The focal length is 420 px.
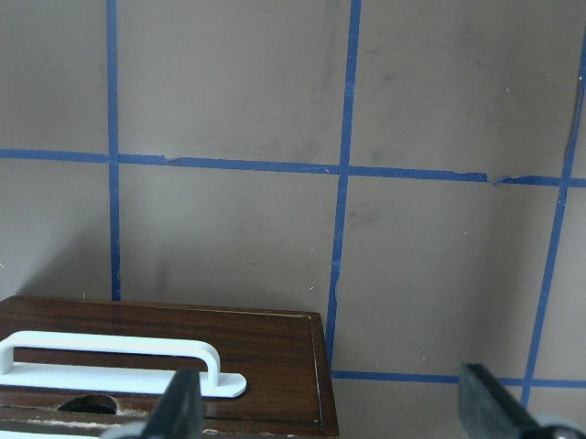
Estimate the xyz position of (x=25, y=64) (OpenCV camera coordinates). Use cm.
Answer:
(-28.0, -15.7, 43.1)

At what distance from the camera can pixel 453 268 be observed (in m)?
0.473

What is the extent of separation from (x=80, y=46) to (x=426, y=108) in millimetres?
360

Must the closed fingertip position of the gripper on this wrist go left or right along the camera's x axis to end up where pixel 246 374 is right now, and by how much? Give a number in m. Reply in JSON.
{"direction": "left", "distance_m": 0.053}

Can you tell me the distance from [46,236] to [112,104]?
0.164 metres

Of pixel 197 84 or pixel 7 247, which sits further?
pixel 7 247

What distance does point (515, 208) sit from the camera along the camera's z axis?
46.1 cm

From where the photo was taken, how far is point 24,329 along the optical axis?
1.316ft

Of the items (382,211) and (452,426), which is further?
(452,426)

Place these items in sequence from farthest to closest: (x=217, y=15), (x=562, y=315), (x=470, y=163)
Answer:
(x=562, y=315), (x=470, y=163), (x=217, y=15)

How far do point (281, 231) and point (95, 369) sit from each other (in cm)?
21.9

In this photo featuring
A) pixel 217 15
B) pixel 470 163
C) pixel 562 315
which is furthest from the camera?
pixel 562 315

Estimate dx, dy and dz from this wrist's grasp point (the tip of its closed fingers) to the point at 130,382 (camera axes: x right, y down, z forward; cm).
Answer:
(-13.7, 6.5, 15.9)

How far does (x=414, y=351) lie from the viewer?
49.2cm

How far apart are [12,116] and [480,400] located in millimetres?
500

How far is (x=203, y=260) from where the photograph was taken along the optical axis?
0.471 m

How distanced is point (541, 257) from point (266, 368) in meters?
0.329

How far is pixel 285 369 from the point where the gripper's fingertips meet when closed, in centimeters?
21.3

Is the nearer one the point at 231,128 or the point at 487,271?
the point at 231,128

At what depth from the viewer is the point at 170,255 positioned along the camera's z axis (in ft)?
1.542

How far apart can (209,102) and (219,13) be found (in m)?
0.088

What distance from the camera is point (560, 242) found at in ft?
1.536

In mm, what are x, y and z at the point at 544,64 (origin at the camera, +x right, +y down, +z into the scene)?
(253, -157, 432)

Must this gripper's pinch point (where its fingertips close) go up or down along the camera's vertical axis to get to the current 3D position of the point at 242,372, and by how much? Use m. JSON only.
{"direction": "down", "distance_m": 0.070}

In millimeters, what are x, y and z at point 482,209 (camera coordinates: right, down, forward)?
(201, -8, 461)

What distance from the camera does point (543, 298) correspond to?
18.91 inches

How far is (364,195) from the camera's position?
0.457 m
